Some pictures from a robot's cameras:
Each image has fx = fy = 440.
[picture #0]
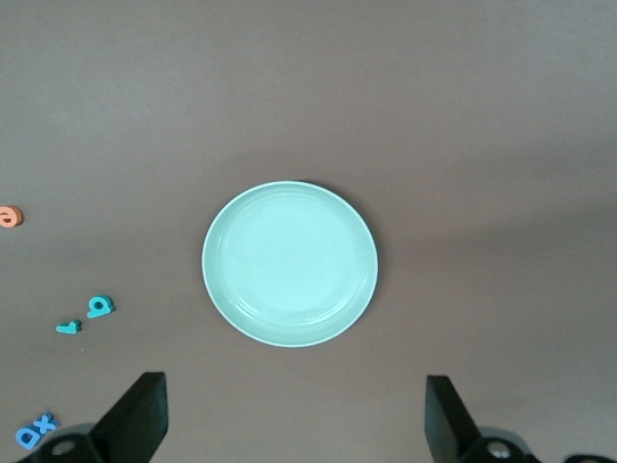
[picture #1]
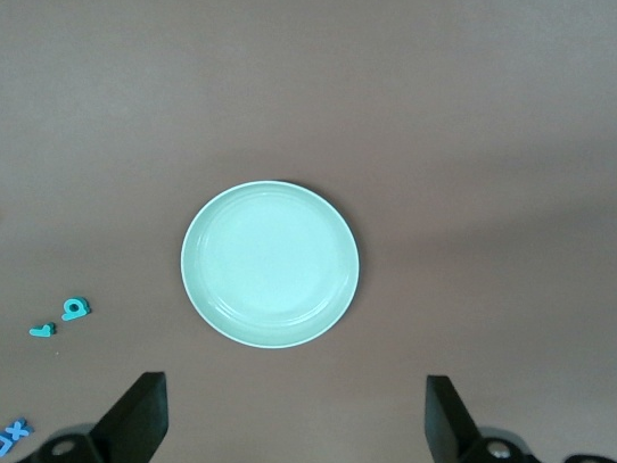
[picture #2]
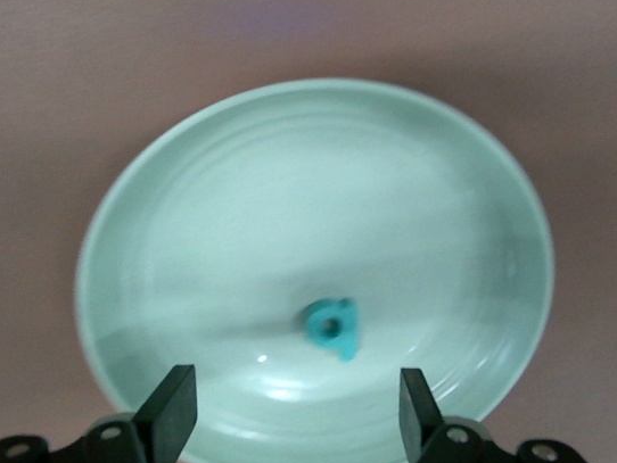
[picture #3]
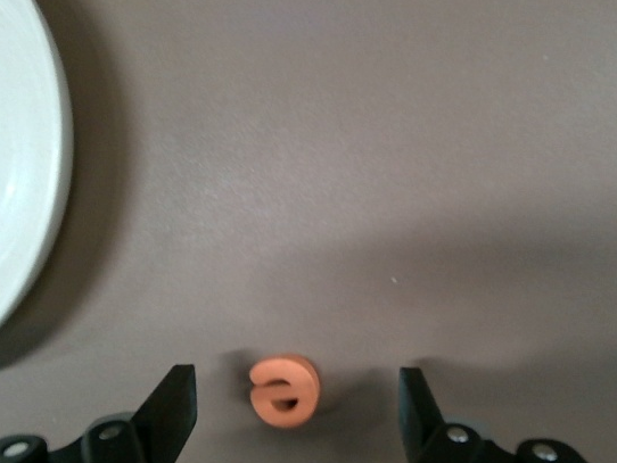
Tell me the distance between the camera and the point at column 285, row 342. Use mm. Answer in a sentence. Along the camera's viewing axis, the point at column 285, row 342 is 171 mm out.
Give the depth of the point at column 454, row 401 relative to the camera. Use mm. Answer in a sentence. The point at column 454, row 401 is at a depth of 160 mm.
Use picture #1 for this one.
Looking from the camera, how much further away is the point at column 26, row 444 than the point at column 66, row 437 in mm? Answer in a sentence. From the camera, the point at column 26, row 444 is more distant than the point at column 66, row 437 by 496 mm.
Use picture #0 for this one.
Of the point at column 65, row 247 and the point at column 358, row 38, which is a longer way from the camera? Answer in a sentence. Of the point at column 65, row 247 and the point at column 358, row 38, the one farther from the camera is the point at column 65, row 247.
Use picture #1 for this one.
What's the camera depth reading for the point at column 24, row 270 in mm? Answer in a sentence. The picture puts the point at column 24, row 270 at a depth of 537 mm.
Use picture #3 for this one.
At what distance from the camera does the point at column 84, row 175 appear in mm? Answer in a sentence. From the lens, the point at column 84, row 175 is about 186 mm away.
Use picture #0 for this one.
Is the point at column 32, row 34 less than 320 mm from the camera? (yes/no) no
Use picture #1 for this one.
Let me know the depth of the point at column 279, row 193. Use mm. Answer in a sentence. The point at column 279, row 193 is at a depth of 488 mm.
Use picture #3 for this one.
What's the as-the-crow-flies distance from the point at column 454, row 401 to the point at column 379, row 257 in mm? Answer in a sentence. The point at column 454, row 401 and the point at column 379, row 257 are 60 mm apart.
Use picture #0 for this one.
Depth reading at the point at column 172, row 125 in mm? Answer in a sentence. The estimated depth of the point at column 172, row 125 from the camera is 491 mm.
